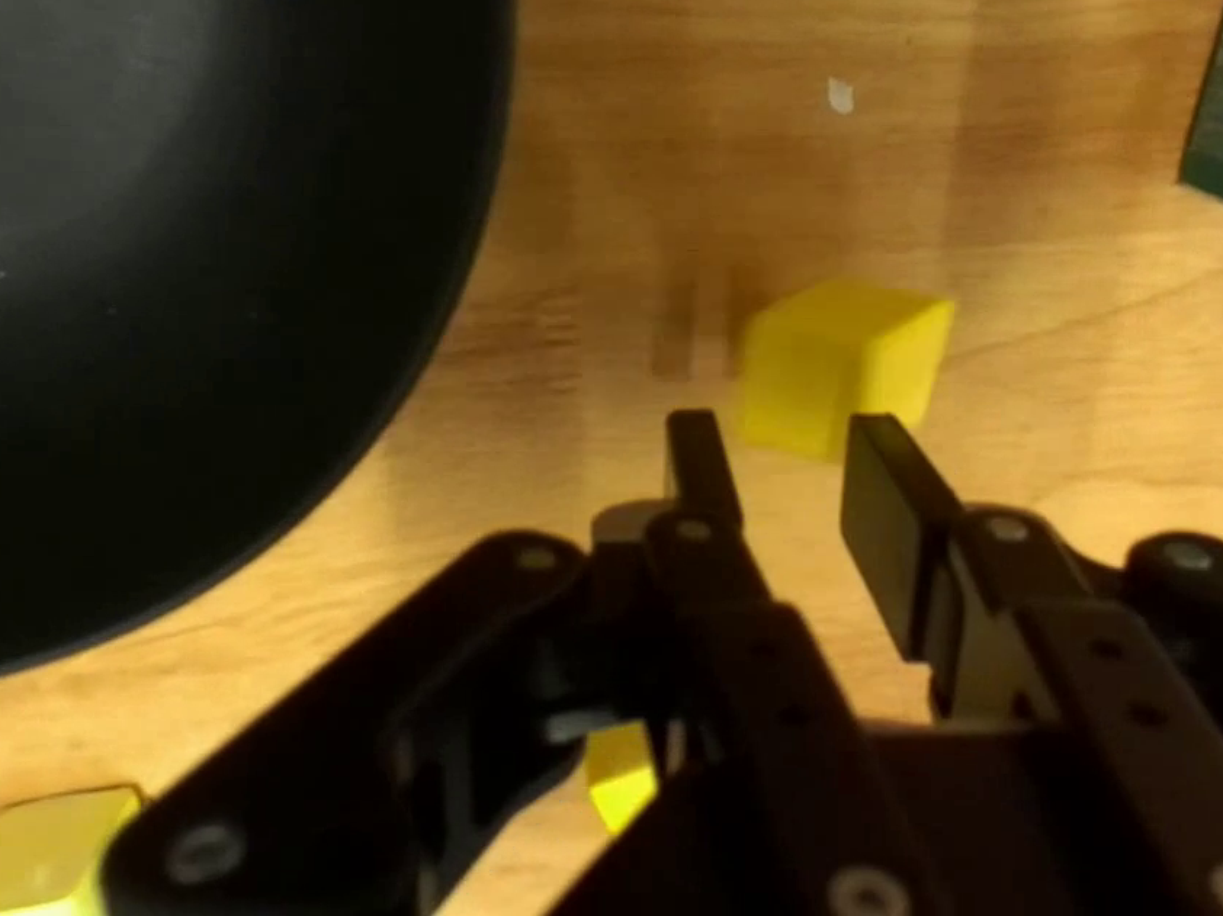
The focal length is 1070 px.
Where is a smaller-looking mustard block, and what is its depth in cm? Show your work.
Pixel: (847, 344)
Endpoints: (743, 350), (931, 389)
Span in pixels = sqrt((931 - 743)**2 + (389 - 350)**2) = 192 px
Real span ~ 3.3 cm
Distance from the camera = focal length * real span / span in pixels = 1070 * 3.3 / 192 = 18.4 cm
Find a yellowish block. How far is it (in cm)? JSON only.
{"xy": [622, 775], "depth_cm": 22.2}
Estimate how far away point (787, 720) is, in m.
0.09
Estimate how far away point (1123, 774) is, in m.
0.08
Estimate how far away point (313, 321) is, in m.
0.14
